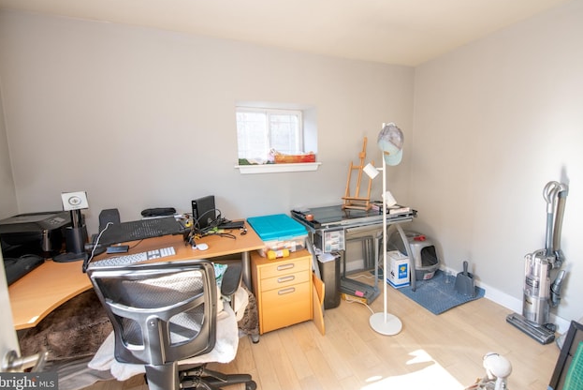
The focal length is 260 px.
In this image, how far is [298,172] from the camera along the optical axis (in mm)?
2577

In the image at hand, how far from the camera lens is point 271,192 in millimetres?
2499

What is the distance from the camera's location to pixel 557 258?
1853 mm

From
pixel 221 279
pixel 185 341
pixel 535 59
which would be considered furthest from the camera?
pixel 535 59

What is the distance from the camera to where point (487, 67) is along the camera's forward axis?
2.22 m

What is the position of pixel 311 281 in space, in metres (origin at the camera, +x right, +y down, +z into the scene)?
(0.15, 0.68, 2.05)

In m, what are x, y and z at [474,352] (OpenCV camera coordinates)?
(1.25, 1.06, 1.77)

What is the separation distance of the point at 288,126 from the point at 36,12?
200cm

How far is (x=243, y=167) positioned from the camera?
2.32 m

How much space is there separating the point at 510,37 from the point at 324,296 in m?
2.54

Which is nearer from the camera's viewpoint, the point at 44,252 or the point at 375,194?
the point at 44,252

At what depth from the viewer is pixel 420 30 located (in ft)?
6.79

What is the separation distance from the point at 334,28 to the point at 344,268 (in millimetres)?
2243

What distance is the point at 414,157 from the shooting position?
9.98ft

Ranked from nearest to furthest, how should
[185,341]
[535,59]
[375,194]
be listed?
[185,341], [535,59], [375,194]

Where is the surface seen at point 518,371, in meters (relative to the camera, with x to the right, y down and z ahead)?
(1.40, 1.08, 1.60)

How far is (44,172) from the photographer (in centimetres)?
184

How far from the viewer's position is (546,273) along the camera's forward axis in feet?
5.95

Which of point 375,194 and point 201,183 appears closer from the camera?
point 201,183

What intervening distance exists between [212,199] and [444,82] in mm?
2510

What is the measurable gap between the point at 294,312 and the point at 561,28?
9.04 feet

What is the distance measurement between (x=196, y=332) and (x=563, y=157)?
102 inches

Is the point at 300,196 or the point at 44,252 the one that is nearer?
the point at 44,252
